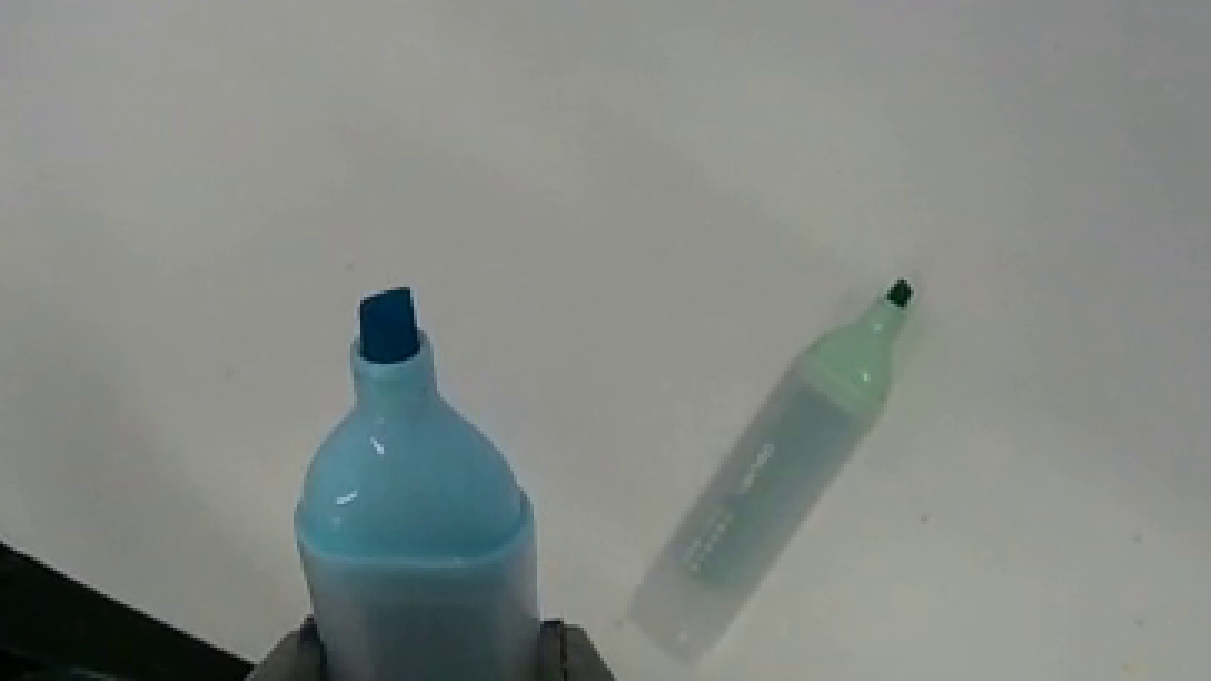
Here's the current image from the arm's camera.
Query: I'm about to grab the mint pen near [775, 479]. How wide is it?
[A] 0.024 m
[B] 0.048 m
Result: A
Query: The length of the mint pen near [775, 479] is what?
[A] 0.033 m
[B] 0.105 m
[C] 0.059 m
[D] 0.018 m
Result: B
